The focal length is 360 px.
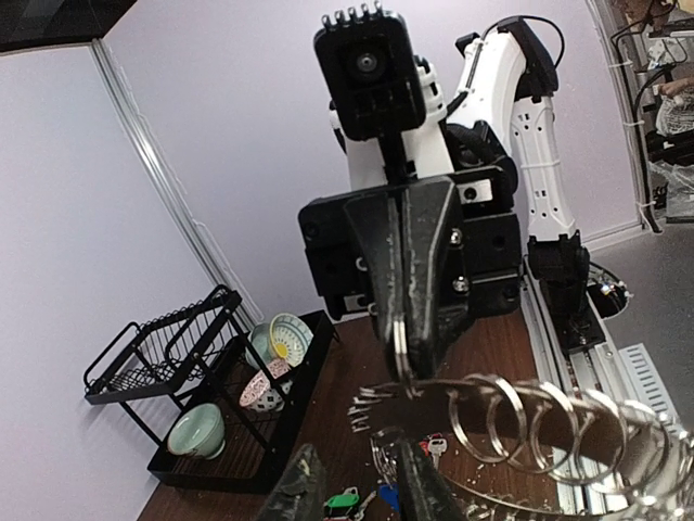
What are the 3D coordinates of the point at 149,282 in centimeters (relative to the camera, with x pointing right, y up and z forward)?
(-47.2, -2.6, 73.5)

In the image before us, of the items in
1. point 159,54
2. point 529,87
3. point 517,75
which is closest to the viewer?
point 517,75

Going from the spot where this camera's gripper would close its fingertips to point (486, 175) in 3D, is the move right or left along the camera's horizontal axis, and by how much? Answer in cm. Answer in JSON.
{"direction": "right", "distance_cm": 5.9}

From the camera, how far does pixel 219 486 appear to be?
18.72 inches

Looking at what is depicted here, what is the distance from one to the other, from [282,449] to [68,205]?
2.062 feet

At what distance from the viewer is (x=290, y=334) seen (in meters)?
0.75

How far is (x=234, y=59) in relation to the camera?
65.0 cm

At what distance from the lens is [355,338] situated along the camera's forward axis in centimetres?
75.7

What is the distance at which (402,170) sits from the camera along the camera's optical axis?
0.536ft

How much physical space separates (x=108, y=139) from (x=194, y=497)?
800 millimetres

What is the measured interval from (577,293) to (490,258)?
420 millimetres

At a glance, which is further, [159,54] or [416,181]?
[159,54]

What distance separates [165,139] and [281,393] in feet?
2.19

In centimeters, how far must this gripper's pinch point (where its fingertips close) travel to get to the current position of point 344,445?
46.4

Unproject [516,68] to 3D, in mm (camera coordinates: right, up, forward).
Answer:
(179, 228, 342)

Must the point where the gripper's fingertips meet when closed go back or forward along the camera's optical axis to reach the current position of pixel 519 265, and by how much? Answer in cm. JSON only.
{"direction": "forward", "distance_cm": 6.6}

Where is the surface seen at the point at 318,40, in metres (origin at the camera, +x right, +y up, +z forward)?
(-0.014, 0.083, 0.113)

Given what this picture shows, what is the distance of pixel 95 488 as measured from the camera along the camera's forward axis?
0.46 m

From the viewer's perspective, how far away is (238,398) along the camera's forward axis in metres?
0.71

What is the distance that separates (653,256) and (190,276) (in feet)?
3.36

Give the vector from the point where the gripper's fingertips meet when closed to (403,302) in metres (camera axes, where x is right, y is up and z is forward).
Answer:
(0.012, 0.044, 0.009)

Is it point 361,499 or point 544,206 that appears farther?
point 544,206

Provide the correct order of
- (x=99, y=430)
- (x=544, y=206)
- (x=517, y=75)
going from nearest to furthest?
1. (x=517, y=75)
2. (x=544, y=206)
3. (x=99, y=430)

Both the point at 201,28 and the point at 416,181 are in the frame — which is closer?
the point at 416,181

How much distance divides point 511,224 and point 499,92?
0.23m

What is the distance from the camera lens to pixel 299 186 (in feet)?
2.53

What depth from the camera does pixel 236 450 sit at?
0.56 m
